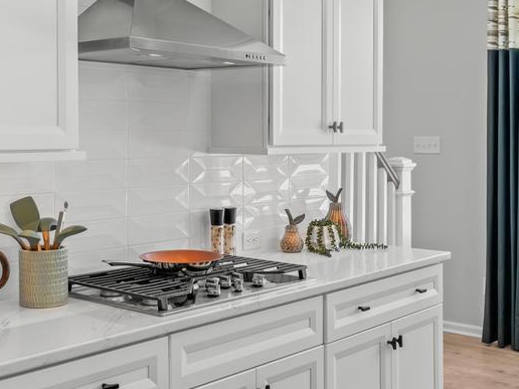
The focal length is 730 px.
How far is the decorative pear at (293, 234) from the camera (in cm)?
337.3
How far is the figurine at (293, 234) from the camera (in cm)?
337.3
